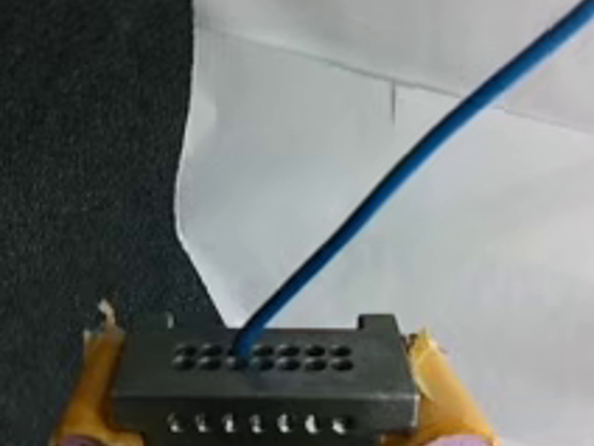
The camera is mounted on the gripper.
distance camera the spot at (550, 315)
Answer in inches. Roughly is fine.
22 in
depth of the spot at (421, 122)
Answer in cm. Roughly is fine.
53 cm
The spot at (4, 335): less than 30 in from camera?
yes
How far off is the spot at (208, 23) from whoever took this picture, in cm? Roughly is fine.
58 cm
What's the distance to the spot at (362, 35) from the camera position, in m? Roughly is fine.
0.53 m
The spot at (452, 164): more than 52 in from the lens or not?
no
